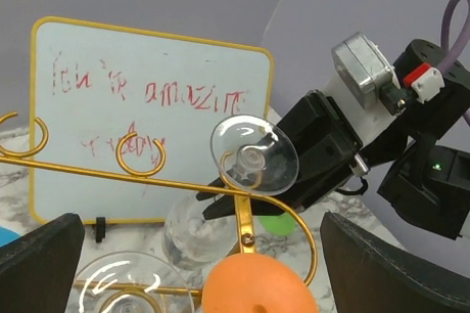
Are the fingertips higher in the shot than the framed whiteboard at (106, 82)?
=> no
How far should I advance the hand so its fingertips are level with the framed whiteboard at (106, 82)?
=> about 36.5 cm
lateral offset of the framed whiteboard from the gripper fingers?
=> left 14.8 cm
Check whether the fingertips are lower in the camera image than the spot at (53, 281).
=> no
